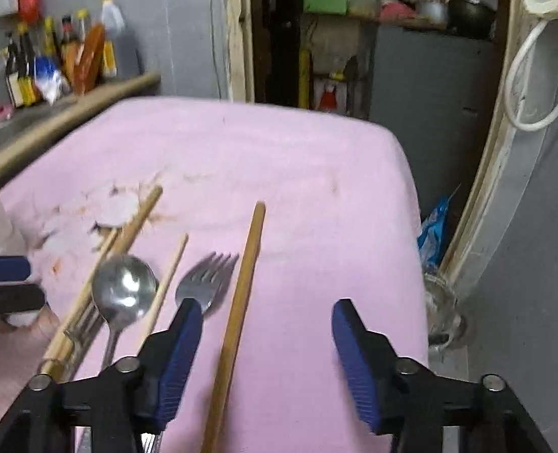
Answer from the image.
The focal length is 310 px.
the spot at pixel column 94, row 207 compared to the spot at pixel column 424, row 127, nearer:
the spot at pixel column 94, row 207
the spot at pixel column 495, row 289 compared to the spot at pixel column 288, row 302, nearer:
the spot at pixel column 288, row 302
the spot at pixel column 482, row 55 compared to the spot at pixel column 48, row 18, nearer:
the spot at pixel column 48, row 18
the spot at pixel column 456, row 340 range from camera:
0.85 metres
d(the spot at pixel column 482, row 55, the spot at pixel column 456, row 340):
0.98 metres
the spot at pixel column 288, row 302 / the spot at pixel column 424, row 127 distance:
1.09 metres
